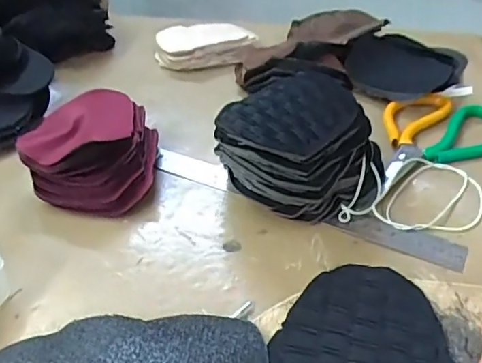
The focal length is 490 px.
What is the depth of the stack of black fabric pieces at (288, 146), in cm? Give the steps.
Endpoints: (231, 183), (368, 119)
Real size: about 11.5 cm
Apparent size = sqrt((368 - 231)^2 + (183 - 119)^2) = 151 px
Depth = focal length * real size / apparent size = 490 * 11.5 / 151 = 37.3 cm
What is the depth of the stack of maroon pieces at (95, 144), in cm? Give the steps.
Endpoints: (16, 149), (158, 149)
Real size: about 11.8 cm
Apparent size = 158 - 16 = 142 px
Depth = focal length * real size / apparent size = 490 * 11.8 / 142 = 40.7 cm
